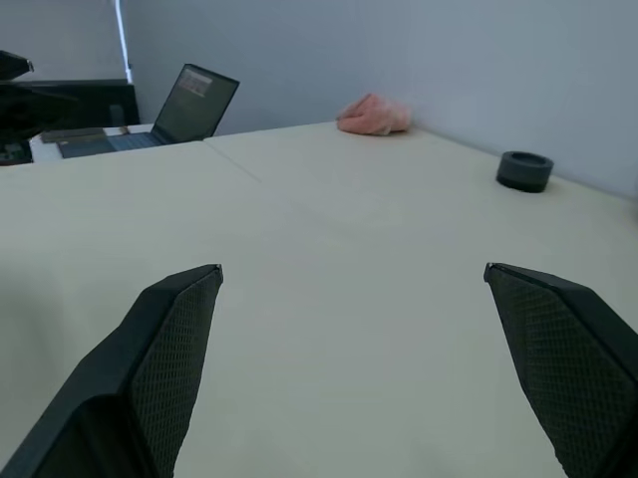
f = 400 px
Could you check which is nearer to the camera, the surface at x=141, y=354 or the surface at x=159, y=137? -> surface at x=141, y=354
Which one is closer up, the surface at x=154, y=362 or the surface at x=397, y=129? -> surface at x=154, y=362
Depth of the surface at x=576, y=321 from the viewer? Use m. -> 0.069
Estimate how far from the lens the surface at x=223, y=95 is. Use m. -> 0.876
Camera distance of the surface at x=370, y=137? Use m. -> 0.677
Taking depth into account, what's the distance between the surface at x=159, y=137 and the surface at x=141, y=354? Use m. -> 1.044
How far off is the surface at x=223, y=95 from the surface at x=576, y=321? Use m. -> 0.911
